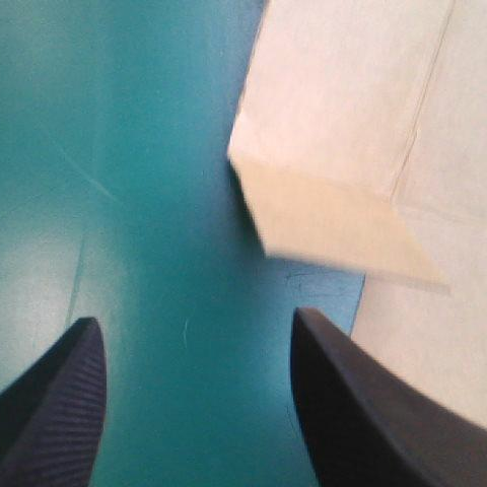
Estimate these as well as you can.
Question: how far sideways is the box at 337,213 from the tool tip
Roughly is fine.
Answer: That's 83 mm to the right.

Question: Would the gripper still be short of the box at 337,213 after advancing 330 mm in the direction it points? Answer yes or no.
Answer: no

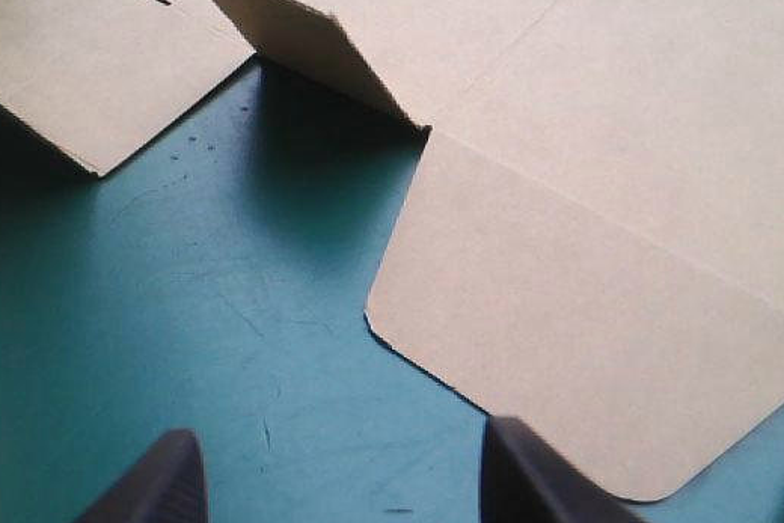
Question: how far sideways is the box at 609,184 from the tool tip
Roughly is fine.
Answer: That's 119 mm to the right.

Question: Would the gripper still be short of the box at 609,184 after advancing 100 mm in the direction it points? Answer yes or no.
Answer: yes

